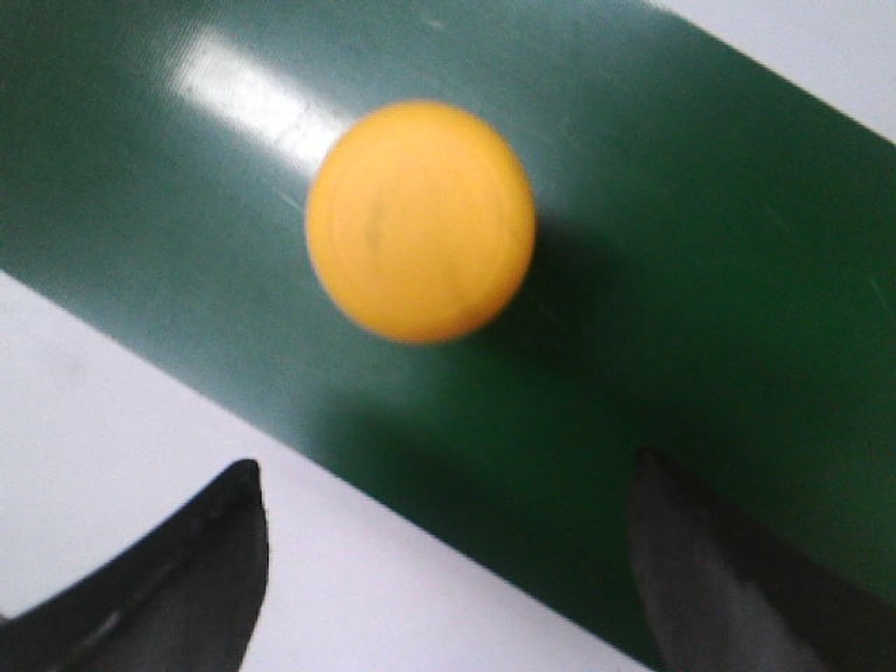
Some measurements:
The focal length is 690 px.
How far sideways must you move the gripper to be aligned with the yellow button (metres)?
left: 0.007
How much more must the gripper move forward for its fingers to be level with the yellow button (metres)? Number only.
0.012
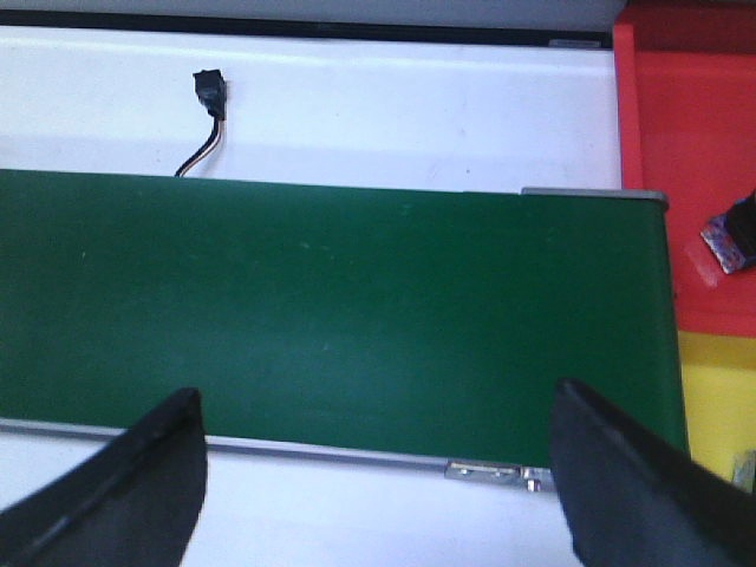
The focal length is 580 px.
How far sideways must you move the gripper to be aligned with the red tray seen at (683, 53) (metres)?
right: 0.226
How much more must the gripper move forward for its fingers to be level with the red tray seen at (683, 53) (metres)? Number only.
0.373
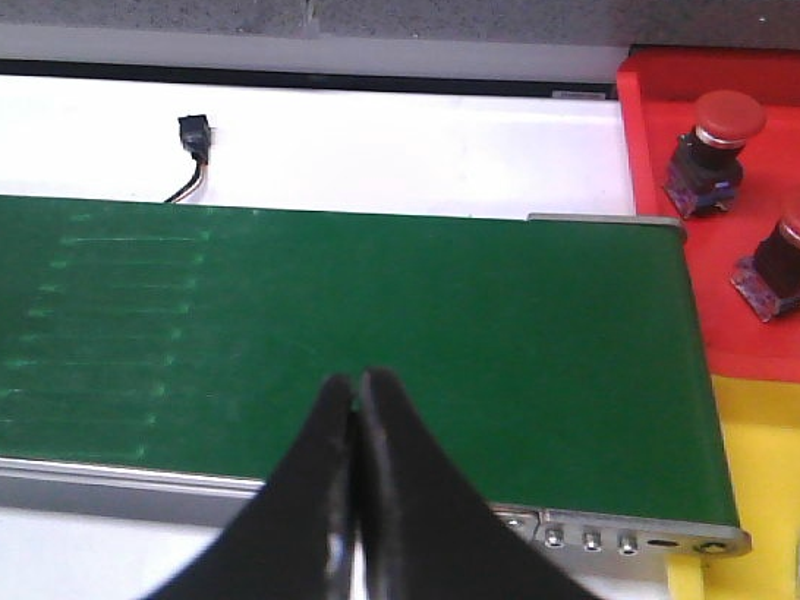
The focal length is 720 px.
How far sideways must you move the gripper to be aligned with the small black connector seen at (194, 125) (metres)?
left: 0.121
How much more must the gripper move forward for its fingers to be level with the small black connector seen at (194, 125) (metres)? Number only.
0.414
